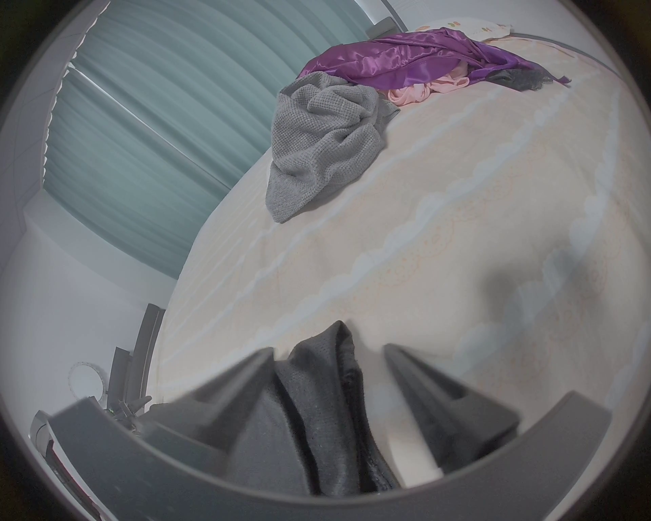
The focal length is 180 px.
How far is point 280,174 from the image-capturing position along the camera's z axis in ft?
0.69

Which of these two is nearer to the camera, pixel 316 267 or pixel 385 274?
pixel 385 274

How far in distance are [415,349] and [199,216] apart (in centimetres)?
196.9

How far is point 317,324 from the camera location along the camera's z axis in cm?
12.2

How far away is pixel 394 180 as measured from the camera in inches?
5.48

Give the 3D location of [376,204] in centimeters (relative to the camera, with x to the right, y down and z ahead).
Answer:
(4.2, -4.7, 14.0)

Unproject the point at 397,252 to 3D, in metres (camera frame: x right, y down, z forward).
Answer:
(0.047, -0.005, 0.109)

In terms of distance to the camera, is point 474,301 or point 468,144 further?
point 468,144

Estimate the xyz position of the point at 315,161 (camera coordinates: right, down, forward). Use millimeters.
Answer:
(-10, -93, 151)

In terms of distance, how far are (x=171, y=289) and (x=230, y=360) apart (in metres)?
2.57

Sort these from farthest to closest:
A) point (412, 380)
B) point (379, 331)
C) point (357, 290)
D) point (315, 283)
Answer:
point (315, 283), point (357, 290), point (379, 331), point (412, 380)

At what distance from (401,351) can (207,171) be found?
1.71m

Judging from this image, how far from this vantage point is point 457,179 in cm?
10.1

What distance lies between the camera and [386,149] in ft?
0.56

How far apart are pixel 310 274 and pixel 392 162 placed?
0.13 metres

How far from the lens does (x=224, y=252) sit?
0.35m

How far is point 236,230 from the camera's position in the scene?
1.179ft

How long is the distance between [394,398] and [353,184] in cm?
17.9

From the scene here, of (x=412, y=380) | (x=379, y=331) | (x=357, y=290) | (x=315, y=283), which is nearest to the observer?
(x=412, y=380)

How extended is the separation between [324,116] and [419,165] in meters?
0.12

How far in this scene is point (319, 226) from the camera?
0.569 ft

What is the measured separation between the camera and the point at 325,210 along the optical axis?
180 millimetres

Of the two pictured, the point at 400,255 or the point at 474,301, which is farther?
the point at 400,255
